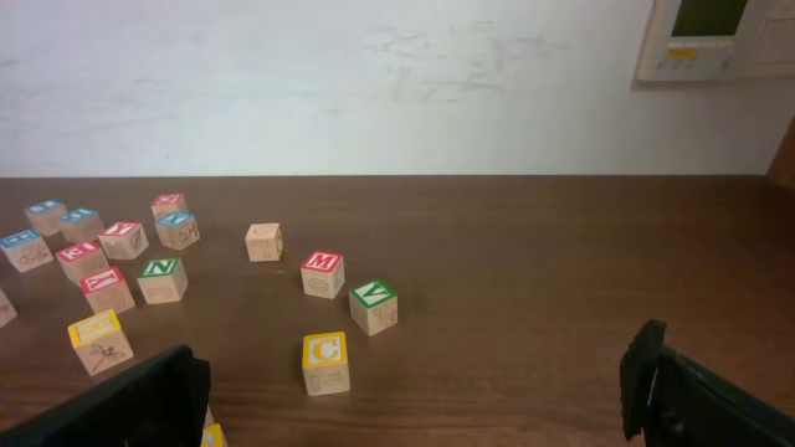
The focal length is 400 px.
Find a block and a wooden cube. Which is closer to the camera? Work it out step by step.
Block: pixel (321, 268), depth: about 36.7 cm
Wooden cube: pixel (327, 378), depth: about 28.1 cm
Compare the depths: 28.1 < 36.7
Closer: wooden cube
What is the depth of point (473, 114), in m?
0.580
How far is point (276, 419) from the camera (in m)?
0.271
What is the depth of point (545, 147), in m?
0.603
